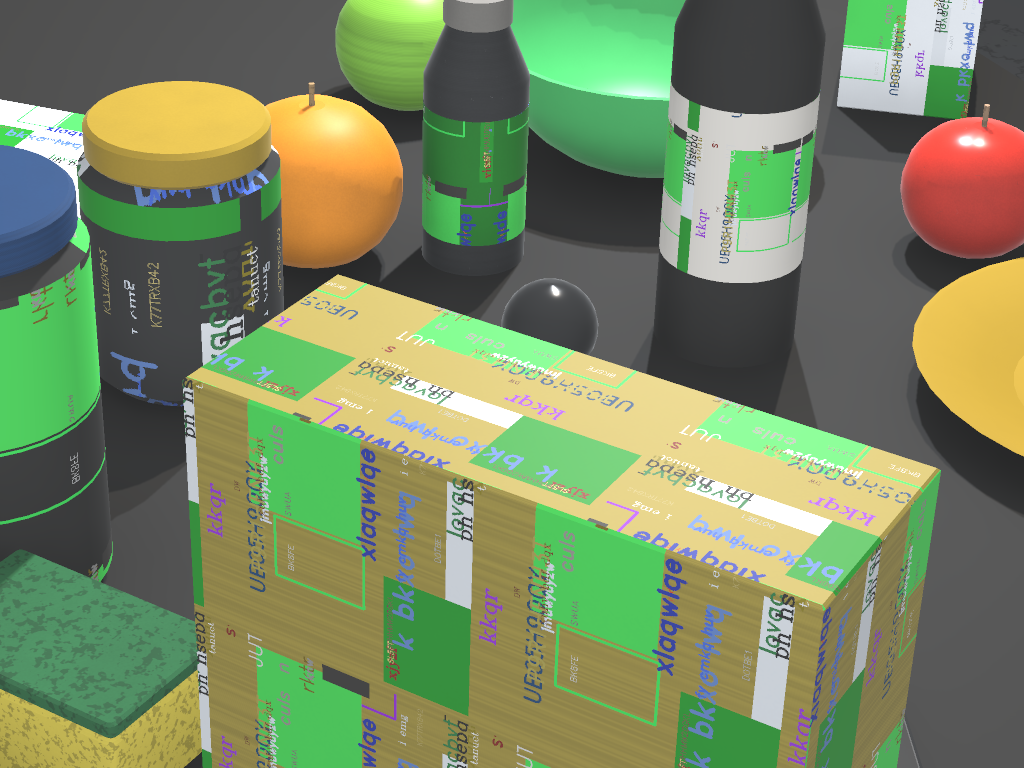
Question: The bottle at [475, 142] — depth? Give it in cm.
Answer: 97.9 cm.

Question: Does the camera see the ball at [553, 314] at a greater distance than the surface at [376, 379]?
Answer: Yes.

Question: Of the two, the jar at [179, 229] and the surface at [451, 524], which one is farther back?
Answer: The jar at [179, 229].

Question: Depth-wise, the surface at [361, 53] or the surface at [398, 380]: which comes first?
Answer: The surface at [398, 380].

